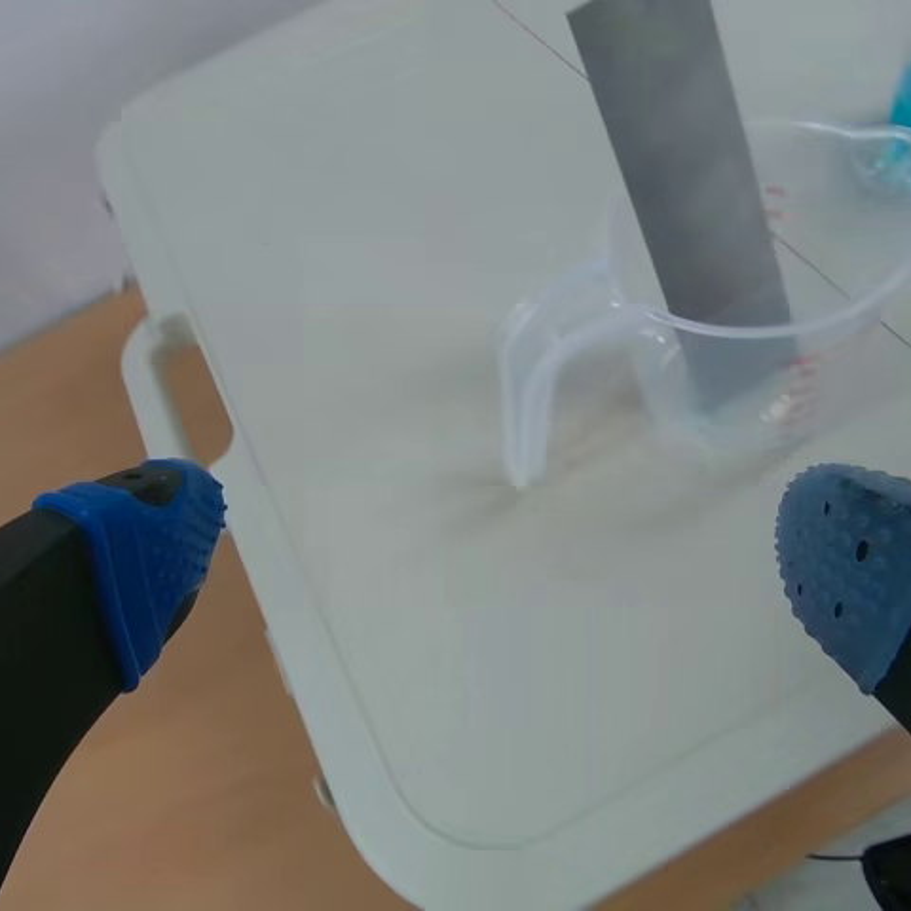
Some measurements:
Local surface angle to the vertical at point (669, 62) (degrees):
32 degrees
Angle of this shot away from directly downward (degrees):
32 degrees
